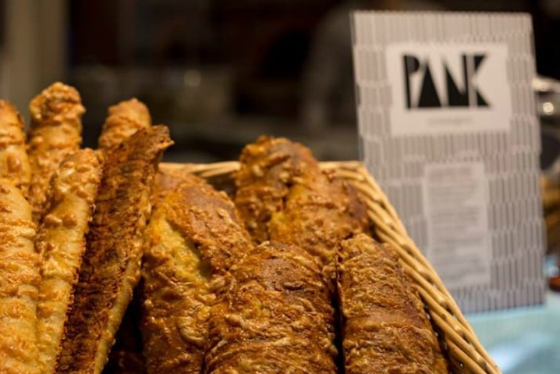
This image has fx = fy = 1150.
> Could you tell me how long the sign card is in the real world?
A) 11.2 inches
B) 6.9 inches
C) 18.1 inches
D) 4.3 inches
A)
> Can you tell whether the sign card is broader than 10 inches?
A) No
B) Yes
A)
> Estimate, in the real 3D scene, the distance from the small bread roll at <186, 294> to the sign card at <457, 145>.
A) 8.3 inches
B) 14.5 inches
B)
> closer to camera: the sign card or the small bread roll at <186, 294>?
A) the small bread roll
B) the sign card
A)
